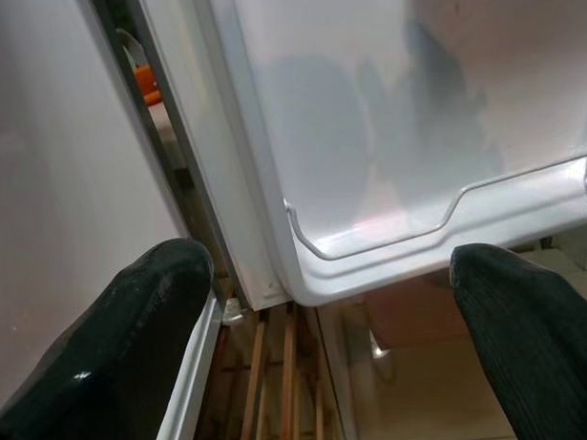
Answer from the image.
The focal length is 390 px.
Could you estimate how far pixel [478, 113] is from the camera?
303 mm
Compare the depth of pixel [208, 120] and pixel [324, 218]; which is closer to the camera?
pixel [208, 120]
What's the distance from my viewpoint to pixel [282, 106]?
271 mm
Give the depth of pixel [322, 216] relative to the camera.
314 mm
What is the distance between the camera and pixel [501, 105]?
304 mm
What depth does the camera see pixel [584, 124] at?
321 mm
